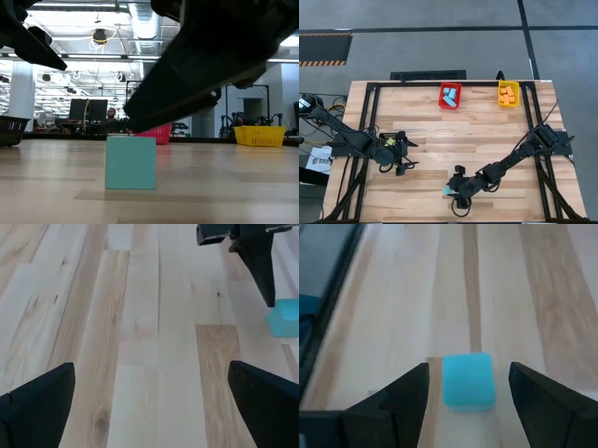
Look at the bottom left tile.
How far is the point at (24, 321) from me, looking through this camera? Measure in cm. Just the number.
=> 29.8
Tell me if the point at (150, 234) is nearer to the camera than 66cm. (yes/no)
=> yes
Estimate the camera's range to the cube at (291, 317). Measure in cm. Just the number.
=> 26.1
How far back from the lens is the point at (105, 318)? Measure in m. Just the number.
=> 0.301
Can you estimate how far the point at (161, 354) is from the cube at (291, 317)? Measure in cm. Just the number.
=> 14.0
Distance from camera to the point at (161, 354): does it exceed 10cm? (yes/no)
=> yes
